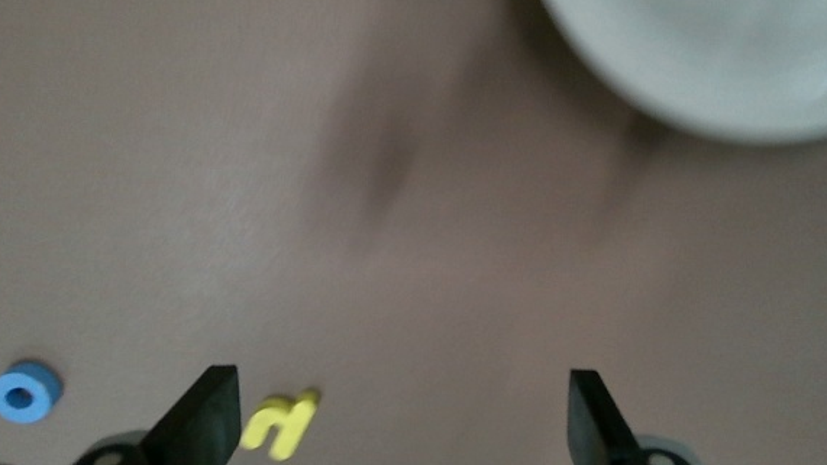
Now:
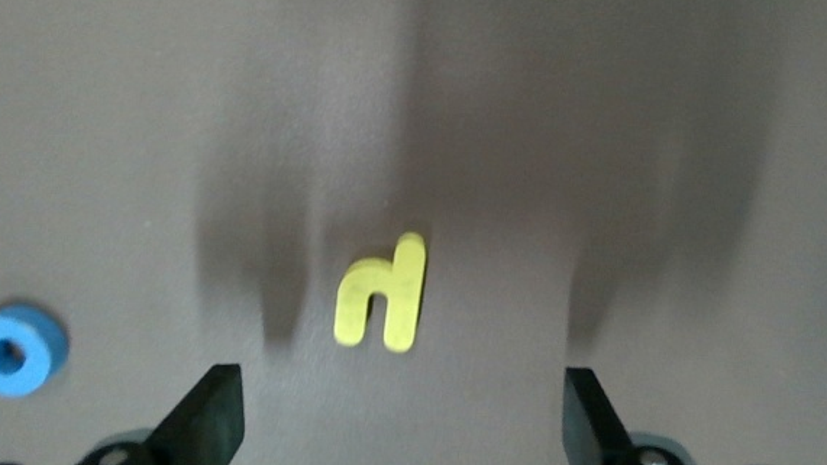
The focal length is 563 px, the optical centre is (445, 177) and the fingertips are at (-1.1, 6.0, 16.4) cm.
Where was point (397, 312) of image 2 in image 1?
[285, 438]
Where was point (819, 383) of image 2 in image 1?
out of view
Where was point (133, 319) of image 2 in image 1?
[111, 386]
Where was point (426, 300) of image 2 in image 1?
[306, 432]
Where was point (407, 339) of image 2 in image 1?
[288, 454]
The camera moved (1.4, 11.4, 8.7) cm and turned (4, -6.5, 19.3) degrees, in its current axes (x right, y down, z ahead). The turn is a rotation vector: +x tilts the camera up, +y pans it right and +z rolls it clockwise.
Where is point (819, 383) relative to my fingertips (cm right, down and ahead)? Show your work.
Same point in image 1: out of view, so can't triangulate
Depth by eye ≈ 17.4 cm
Right of the camera ≈ 11.7 cm
Down from the camera ≈ 6.5 cm
Offset = (right, down, depth) − fingertips = (11.7, 6.5, 17.4) − (-1.1, 6.0, 16.4) = (12.8, 0.5, 1.0) cm
Is that point where the fingertips would close? no
